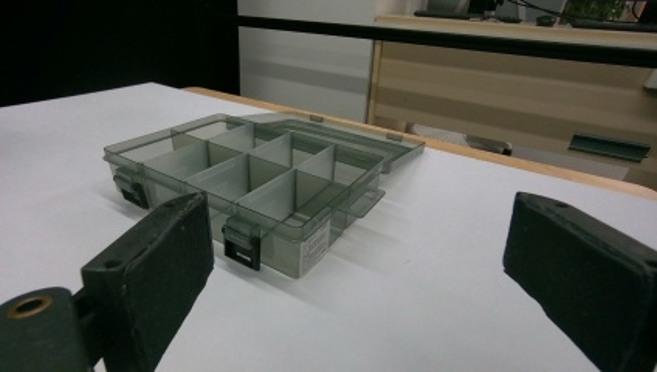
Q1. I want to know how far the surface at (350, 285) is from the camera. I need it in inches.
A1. 8 inches

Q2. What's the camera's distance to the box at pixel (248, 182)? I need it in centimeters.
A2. 29 centimeters

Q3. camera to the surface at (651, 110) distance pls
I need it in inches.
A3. 40 inches

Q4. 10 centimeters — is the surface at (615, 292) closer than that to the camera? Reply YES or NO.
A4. YES

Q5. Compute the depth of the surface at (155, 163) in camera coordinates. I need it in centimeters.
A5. 26 centimeters

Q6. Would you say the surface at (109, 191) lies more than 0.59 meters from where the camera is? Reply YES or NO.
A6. NO

